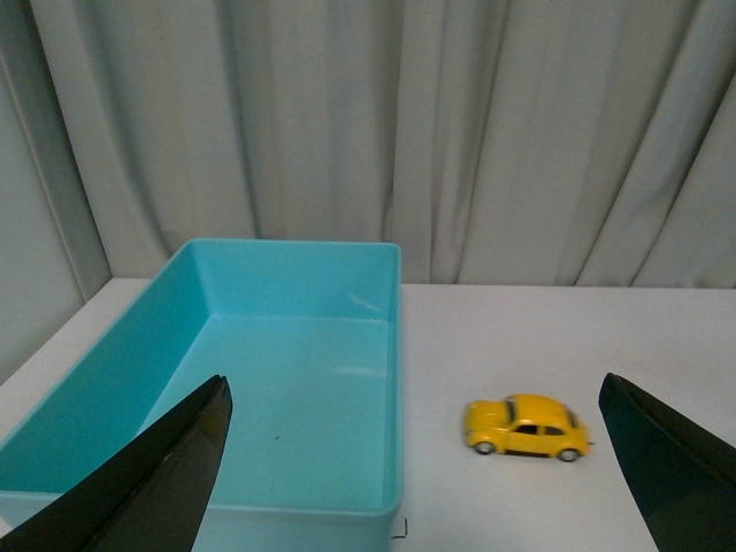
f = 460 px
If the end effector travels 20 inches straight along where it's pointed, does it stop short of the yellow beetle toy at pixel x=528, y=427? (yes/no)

No.

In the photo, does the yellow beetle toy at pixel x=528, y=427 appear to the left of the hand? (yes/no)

No.

